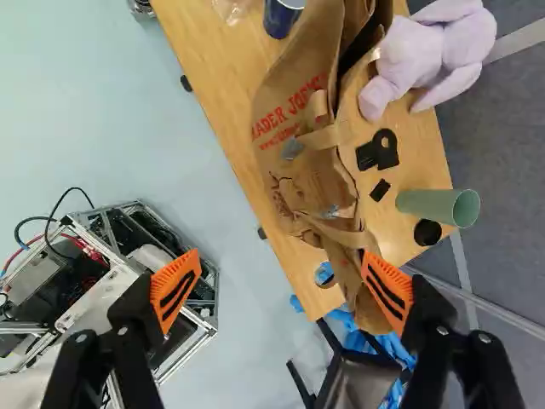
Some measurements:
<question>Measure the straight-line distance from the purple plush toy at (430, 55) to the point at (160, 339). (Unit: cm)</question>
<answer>63.2 centimetres.</answer>
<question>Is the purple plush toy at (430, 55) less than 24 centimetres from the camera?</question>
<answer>No.</answer>
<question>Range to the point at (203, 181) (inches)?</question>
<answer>42.9 inches.</answer>
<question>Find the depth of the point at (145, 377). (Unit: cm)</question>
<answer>8.4 centimetres.</answer>
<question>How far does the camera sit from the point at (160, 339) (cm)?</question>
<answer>12.1 centimetres.</answer>
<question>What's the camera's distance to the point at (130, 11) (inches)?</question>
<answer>35.0 inches.</answer>
